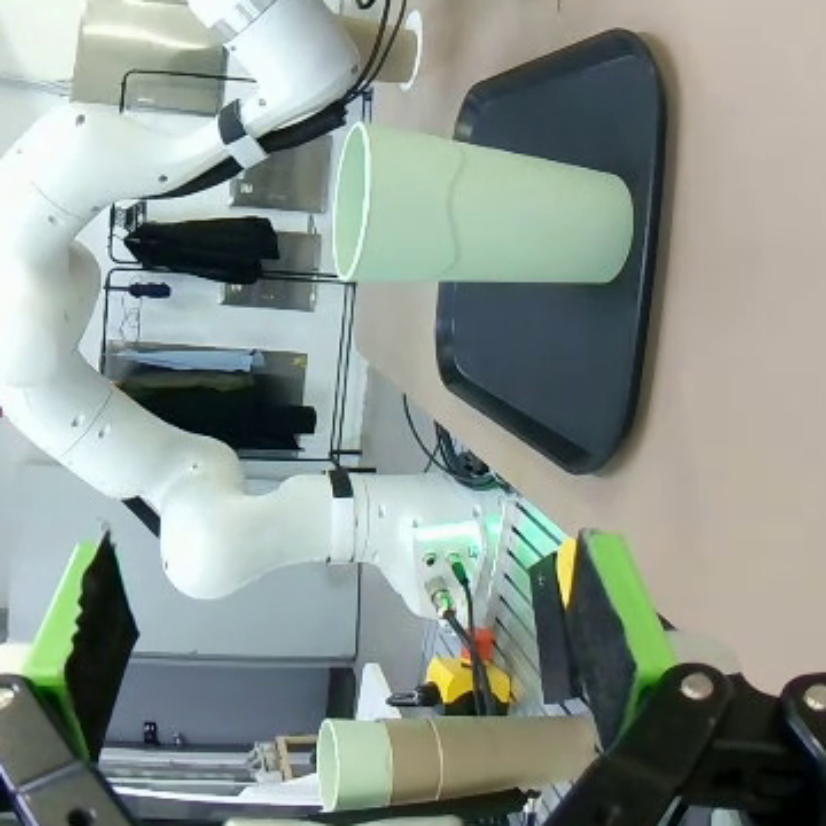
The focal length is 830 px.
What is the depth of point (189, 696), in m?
4.634
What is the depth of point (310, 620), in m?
4.722
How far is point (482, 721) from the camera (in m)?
0.689
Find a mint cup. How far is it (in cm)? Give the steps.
Location: (430, 207)
Endpoints: (482, 280), (483, 147)
Size in the image = √((483 − 482)² + (280 − 147)²) = 133 px
Physical size ≈ 7.2 cm
Distance from the camera = focal length × physical size ÷ size in the image = 830 × 7.2 ÷ 133 = 44.9 cm
